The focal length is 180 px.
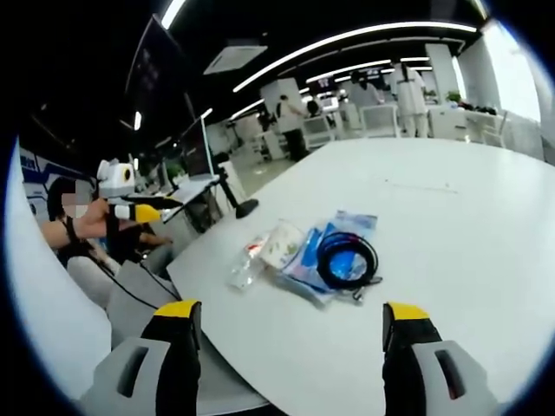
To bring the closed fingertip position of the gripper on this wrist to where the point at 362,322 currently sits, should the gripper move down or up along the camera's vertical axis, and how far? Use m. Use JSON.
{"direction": "down", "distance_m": 0.094}

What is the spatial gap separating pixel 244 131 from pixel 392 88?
3.971 m

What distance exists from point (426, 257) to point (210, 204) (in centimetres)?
208.7

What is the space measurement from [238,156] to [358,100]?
3.524 m

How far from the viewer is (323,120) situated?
2.562m

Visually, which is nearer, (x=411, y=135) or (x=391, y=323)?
(x=391, y=323)

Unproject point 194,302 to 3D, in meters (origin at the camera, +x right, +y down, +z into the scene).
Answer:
(-0.056, 0.052, 0.091)

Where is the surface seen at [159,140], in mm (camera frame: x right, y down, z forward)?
(-3657, -2179, 3948)

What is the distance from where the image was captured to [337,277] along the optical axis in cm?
27.0

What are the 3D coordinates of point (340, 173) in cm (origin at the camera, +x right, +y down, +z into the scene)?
(19.9, -16.4, 65.8)

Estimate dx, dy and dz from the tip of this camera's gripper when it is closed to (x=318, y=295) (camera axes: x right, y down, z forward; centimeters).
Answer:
(3.6, 6.5, 13.2)

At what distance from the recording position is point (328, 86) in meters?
2.904

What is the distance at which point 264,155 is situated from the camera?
14.629 feet

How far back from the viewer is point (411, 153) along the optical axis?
61.8 cm

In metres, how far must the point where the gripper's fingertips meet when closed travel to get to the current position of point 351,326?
0.153

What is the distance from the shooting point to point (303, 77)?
387.4 cm

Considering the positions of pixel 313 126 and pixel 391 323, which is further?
pixel 313 126

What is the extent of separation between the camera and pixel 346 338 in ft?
0.661

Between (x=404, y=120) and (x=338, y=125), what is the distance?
1.493m

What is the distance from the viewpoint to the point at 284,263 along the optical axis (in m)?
0.313

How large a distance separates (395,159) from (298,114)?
293.2 cm

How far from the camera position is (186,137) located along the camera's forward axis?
2.214 ft

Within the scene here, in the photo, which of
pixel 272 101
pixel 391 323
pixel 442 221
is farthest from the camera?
pixel 272 101

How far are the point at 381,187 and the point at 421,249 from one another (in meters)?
0.264

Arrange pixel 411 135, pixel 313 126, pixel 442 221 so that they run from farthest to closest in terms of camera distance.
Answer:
pixel 313 126 → pixel 411 135 → pixel 442 221

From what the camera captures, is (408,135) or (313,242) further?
(408,135)

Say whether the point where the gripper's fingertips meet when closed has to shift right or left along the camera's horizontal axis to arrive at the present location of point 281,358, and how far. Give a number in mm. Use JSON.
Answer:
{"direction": "left", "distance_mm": 20}
